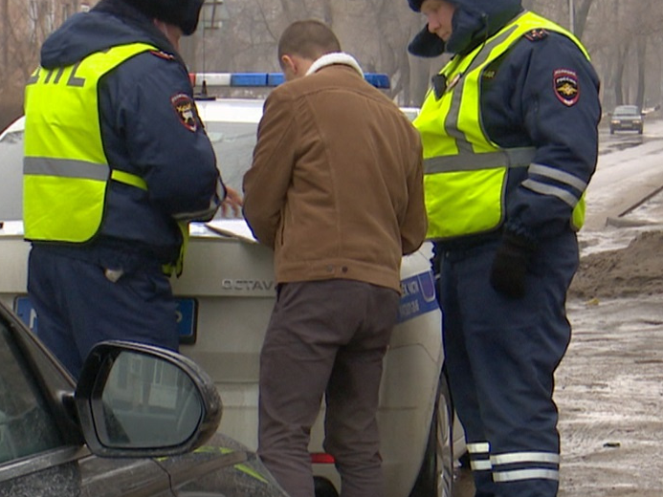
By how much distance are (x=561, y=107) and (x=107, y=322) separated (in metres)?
1.47

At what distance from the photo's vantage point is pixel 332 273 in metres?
4.40

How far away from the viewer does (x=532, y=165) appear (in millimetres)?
4568

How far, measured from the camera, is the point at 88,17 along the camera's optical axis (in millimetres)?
4612

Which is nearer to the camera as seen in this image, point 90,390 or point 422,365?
point 90,390

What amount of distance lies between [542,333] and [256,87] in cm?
221

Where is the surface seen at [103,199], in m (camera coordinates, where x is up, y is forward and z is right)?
(0.15, 4.46, -0.67)

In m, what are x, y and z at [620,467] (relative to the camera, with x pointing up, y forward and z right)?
(-0.95, 6.65, 1.24)

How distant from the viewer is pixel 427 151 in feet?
16.1

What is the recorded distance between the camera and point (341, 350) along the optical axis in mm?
4583

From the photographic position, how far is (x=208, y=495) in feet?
9.03

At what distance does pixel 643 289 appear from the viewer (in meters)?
13.1

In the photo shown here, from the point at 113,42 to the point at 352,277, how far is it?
1.00 metres

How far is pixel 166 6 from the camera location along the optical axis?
15.4ft

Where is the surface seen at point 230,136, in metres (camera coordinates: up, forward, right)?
(0.40, 5.46, -0.36)

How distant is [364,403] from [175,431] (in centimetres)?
215

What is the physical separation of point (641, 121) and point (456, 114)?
7055cm

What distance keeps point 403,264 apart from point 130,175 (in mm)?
1000

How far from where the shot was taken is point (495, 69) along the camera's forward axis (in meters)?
4.67

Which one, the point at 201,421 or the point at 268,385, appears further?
the point at 268,385
